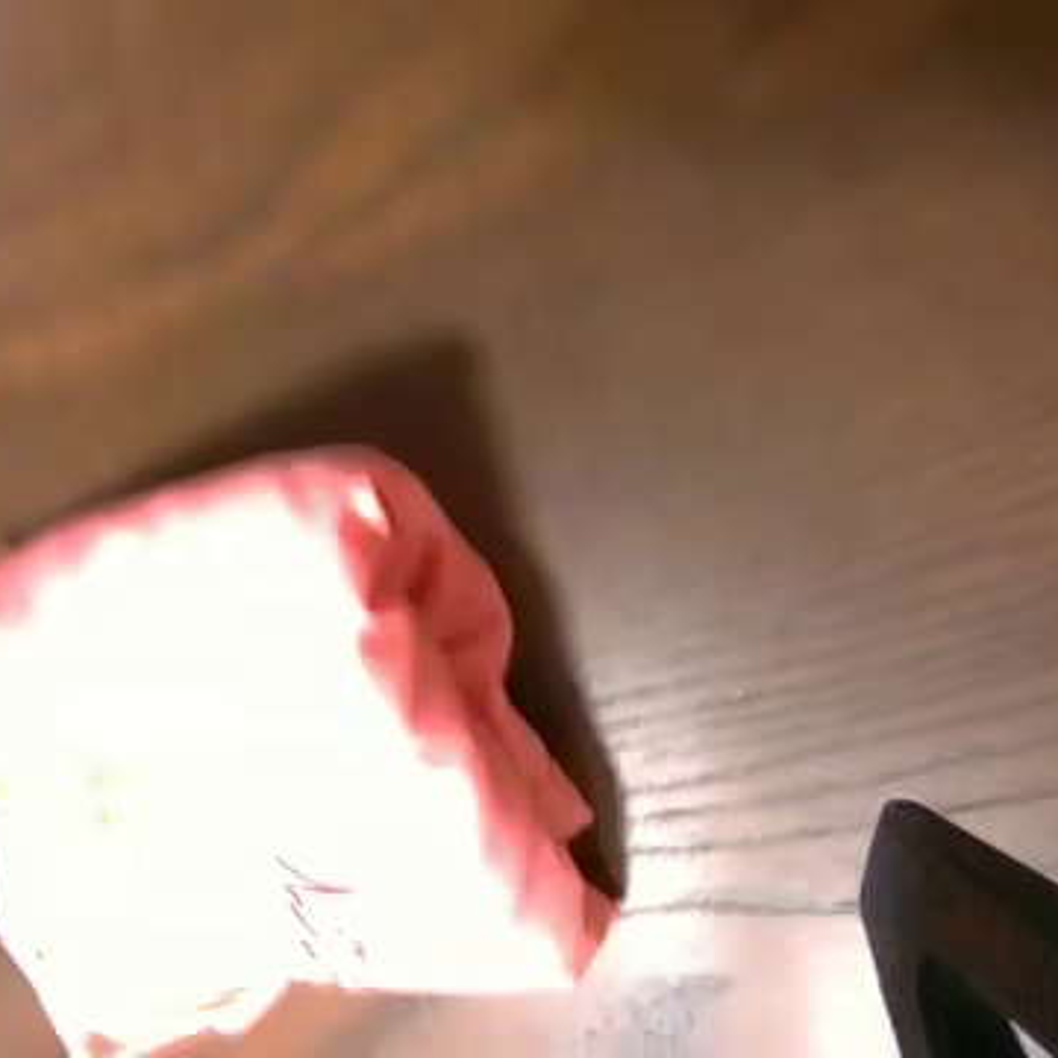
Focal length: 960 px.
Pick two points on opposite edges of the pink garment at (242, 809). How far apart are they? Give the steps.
Actual size ≈ 11.4 cm
Opposite edges: (121, 508), (311, 979)
Apparent size = sqrt((311 - 121)^2 + (979 - 508)^2) = 508 px
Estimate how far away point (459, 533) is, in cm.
21.4
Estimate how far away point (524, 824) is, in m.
0.181
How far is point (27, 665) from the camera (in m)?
0.224
